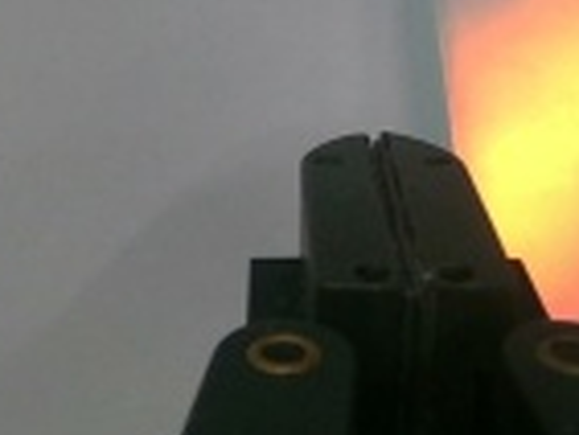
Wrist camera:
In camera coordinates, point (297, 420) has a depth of 6.5 cm.
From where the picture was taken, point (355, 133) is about 12.5 cm away.
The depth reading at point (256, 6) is 13.5 cm.
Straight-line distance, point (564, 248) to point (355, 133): 3.2 cm.
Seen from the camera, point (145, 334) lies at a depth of 11.7 cm.
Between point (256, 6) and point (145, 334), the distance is 5.2 cm.
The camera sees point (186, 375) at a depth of 11.5 cm.
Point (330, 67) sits 13.0 cm from the camera.
